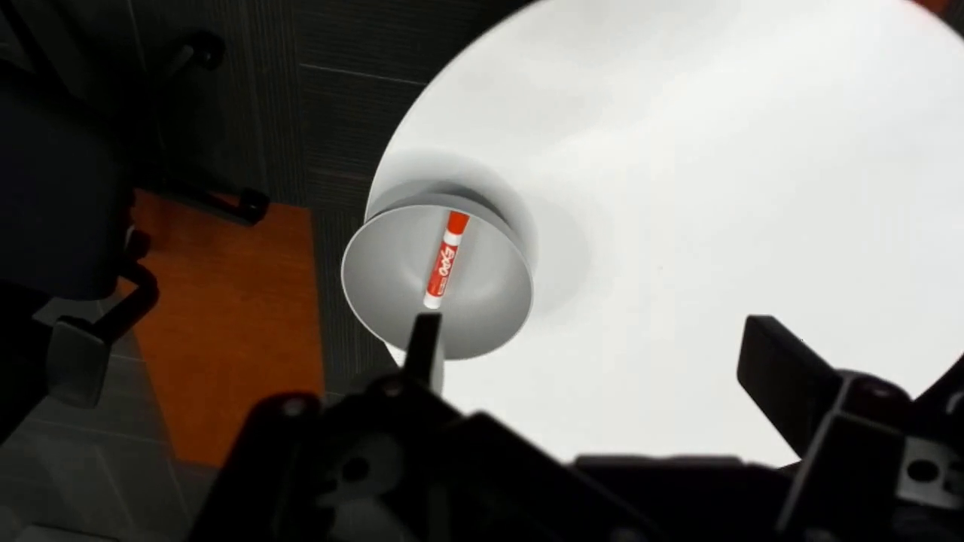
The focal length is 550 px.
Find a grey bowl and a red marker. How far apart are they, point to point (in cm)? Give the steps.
Grey bowl: at (393, 247), depth ≈ 53.3 cm
Red marker: at (443, 258), depth ≈ 52.0 cm
Gap across the image ≈ 5.0 cm
Depth gap = 53.3 - 52.0 = 1.3 cm
Total distance = √(gap across the image² + depth gap²) = √(5.0² + 1.3²) = 5.2 cm
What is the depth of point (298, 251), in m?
1.449
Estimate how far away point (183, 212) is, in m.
1.418
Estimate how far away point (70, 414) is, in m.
1.952
